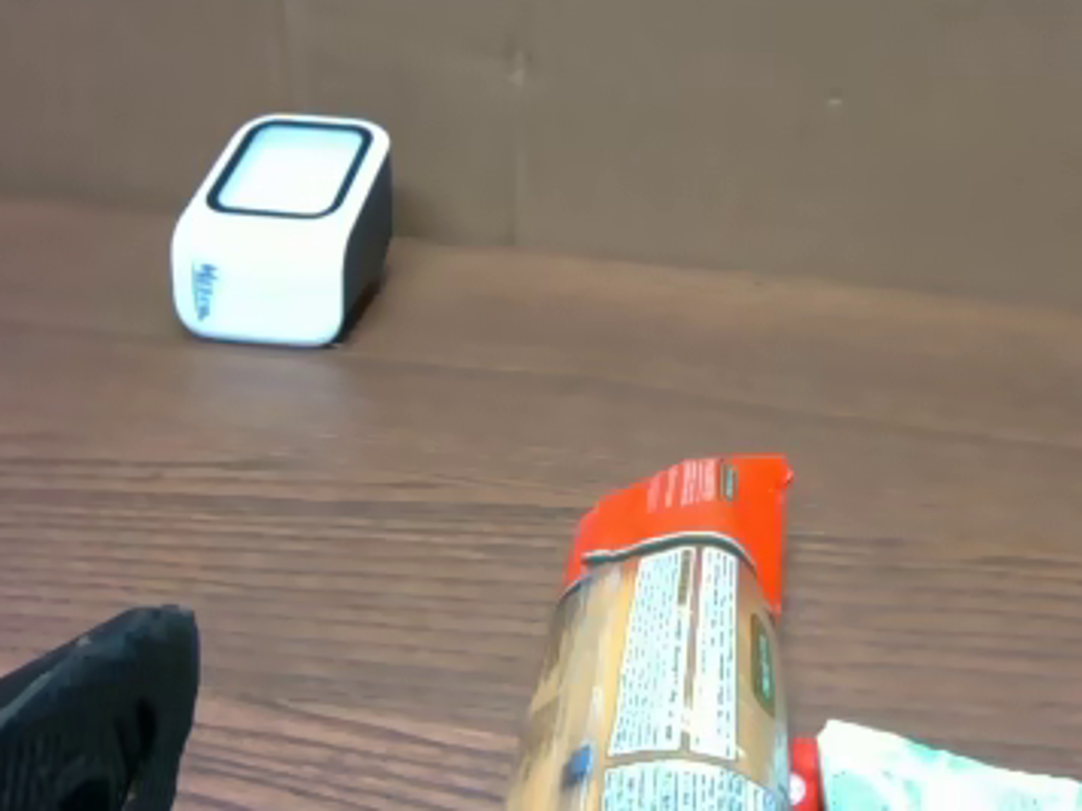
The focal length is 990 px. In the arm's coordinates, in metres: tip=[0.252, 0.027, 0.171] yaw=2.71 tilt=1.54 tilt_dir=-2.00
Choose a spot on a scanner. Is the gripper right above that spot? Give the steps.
Scanner: at (284, 232)
Going straight down, the gripper lands: below the image
Offset right in the image: about -0.188 m
Offset up in the image: about 0.386 m
Image right, in the arm's axes = (cos(yaw), sin(yaw)) = (cos(2.71), sin(2.71)) = (-0.908, 0.418)
Image up, in the arm's axes = (-sin(yaw), cos(yaw)) = (-0.418, -0.908)
Move = offset right * image right + offset up * image up = -0.188 * (-0.908, 0.418) + 0.386 * (-0.418, -0.908) = (0.009, -0.429) m
New position = tip + move = (0.252, 0.027) + (0.009, -0.429) = (0.261, -0.402) m
Distance to move = sqrt(0.009^2 + (-0.429)^2) = 0.429 m
Lined up (within 0.02 m)? 0.429 >= 0.02, so no
